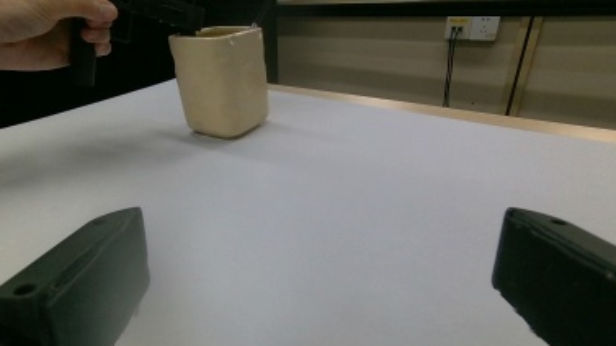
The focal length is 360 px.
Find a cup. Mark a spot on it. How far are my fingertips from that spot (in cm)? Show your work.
Where the fingertips would meet: at (315, 215), depth ≈ 11.2 cm
Cup: at (219, 54), depth ≈ 34.9 cm
Ahead = object depth − fingertip depth = 34.9 − 11.2 = 23.7 cm
Right of the fingertips ≈ -7.5 cm
Down from the fingertips ≈ -14.5 cm
Total distance = √(ahead² + right² + down²) = √(23.7² + (-7.5)² + (-14.5)²) = 28.8 cm
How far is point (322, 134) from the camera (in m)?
0.395
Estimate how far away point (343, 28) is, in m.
1.496
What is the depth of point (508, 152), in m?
0.327
